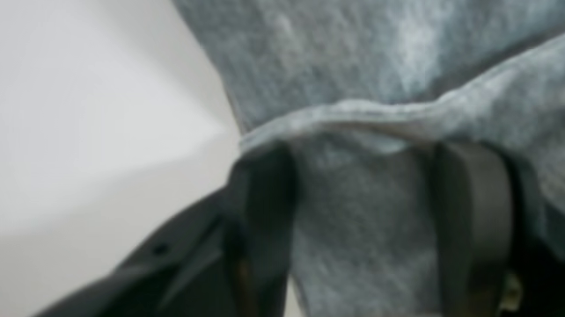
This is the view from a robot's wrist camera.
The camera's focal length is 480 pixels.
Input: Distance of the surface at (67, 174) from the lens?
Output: About 14.4 cm.
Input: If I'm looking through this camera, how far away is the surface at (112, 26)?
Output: About 13.5 cm from the camera.
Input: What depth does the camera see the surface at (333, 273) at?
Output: Looks like 11.6 cm.
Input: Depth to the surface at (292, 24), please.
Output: I'd say 11.1 cm.
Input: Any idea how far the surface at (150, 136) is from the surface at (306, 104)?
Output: Around 4.6 cm.
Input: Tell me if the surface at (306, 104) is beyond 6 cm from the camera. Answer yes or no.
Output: Yes.
